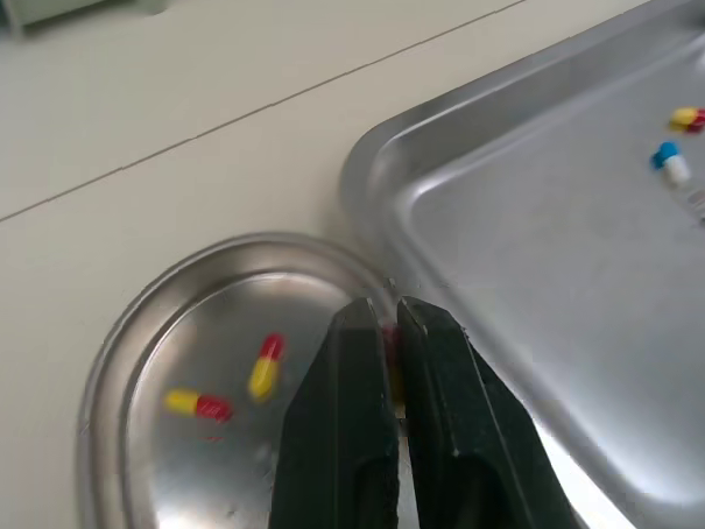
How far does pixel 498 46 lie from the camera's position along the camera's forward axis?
10.71 inches

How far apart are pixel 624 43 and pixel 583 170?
0.087m

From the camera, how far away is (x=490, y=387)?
0.223 feet

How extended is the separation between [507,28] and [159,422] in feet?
0.939

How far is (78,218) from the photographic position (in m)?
0.202

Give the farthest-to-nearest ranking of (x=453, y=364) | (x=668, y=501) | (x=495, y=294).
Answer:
(x=495, y=294) → (x=668, y=501) → (x=453, y=364)

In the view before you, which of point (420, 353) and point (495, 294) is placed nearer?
point (420, 353)

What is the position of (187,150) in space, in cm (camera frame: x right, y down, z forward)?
(-8.1, -5.6, 22.4)

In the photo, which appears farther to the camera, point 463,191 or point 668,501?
point 463,191

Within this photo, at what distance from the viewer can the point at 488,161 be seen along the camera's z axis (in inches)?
8.88

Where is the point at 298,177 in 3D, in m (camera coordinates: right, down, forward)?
(-0.025, -0.040, 0.213)

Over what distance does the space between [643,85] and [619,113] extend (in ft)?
0.102

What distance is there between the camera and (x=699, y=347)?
0.576 feet

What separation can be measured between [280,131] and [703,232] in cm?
20.2

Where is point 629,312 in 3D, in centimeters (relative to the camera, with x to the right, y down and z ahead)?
(11.1, 1.9, 18.3)

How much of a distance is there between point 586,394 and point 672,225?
97 mm

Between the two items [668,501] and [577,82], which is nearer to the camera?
[668,501]

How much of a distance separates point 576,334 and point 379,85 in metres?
0.162

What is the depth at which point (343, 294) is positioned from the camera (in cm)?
17.1

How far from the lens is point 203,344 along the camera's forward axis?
161 mm

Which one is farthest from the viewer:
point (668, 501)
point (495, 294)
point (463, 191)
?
point (463, 191)

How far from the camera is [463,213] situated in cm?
20.8

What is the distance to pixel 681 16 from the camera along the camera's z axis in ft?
0.859
